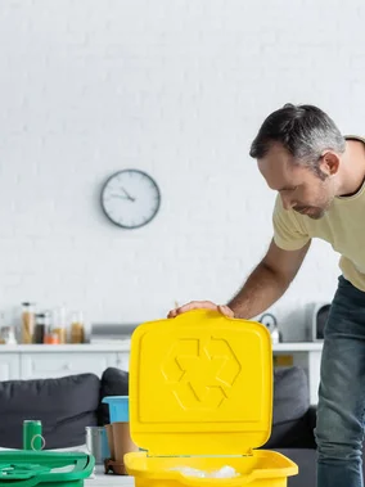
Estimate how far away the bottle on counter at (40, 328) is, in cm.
557.0
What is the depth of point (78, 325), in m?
5.598
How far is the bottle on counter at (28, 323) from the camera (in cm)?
557.8
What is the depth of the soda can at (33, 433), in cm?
287.3
